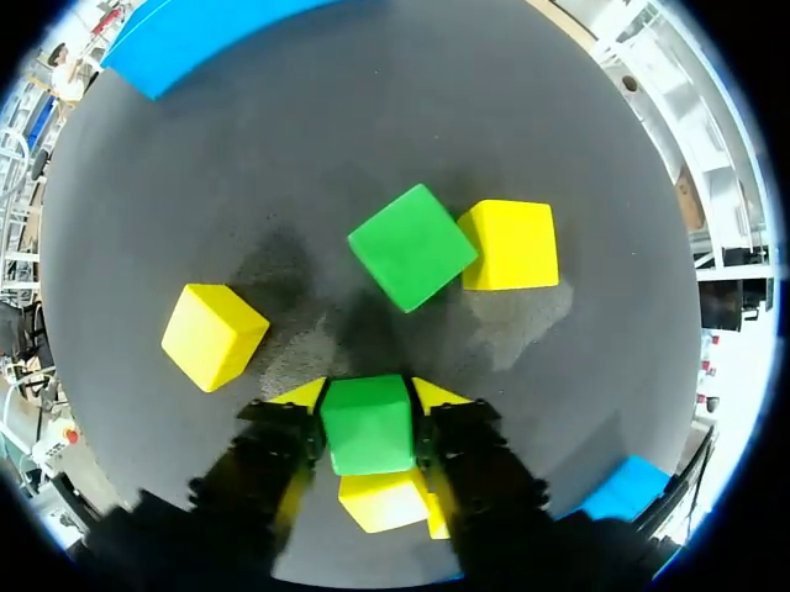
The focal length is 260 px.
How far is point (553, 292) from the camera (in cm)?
10.2
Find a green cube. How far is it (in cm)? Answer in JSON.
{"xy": [412, 247], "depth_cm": 7.3}
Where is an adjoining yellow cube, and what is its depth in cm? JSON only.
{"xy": [388, 500], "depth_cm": 7.2}
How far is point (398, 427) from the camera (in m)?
0.077
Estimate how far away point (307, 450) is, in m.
0.066
